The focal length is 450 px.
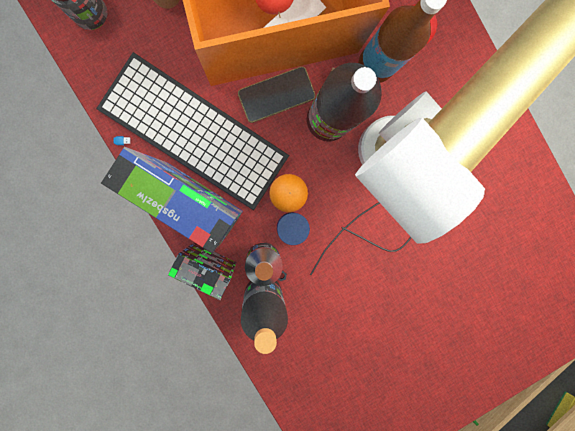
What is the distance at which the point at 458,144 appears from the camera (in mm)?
476

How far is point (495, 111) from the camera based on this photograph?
48.8 centimetres

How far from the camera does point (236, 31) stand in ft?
2.878

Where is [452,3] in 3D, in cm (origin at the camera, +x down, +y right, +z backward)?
(-42.6, 33.2, -90.5)

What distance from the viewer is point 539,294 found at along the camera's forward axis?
0.942 meters

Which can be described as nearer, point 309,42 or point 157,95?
point 309,42

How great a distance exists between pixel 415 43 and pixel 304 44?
184 mm

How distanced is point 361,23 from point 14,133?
132.9cm

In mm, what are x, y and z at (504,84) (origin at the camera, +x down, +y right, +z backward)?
(-144, 239, -494)

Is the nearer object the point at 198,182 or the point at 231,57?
the point at 231,57

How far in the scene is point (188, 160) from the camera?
2.848 feet

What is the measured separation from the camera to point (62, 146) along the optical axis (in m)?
1.545

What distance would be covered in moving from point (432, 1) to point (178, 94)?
0.483m

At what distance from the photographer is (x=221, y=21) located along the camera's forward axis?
87.5 centimetres

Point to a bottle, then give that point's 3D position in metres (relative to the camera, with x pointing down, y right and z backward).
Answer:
(399,38), at (-0.273, 0.174, -0.693)

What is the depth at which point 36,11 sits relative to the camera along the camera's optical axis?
2.805 ft

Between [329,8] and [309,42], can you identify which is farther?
[329,8]

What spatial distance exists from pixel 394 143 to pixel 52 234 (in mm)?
1429
